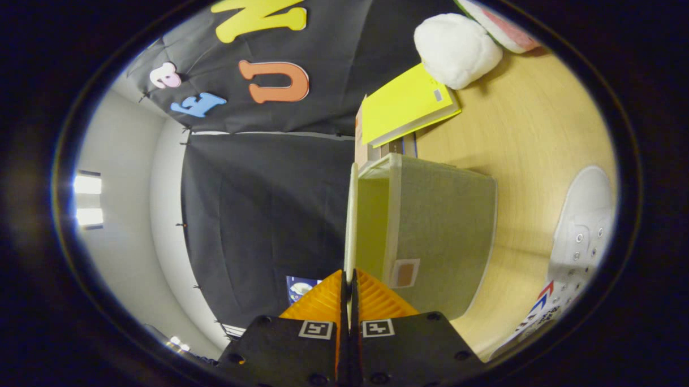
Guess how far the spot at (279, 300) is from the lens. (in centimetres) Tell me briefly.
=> Maybe 98.7 cm.
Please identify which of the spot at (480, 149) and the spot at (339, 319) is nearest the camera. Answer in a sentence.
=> The spot at (339, 319) is nearer the lens.
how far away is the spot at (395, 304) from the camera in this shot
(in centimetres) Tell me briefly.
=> Somewhere near 7.9 cm.
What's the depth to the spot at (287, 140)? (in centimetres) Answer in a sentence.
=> The depth is 93.2 cm.
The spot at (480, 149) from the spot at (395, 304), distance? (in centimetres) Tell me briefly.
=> Just about 27.5 cm.
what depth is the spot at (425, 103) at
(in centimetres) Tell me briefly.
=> 27.8 cm.
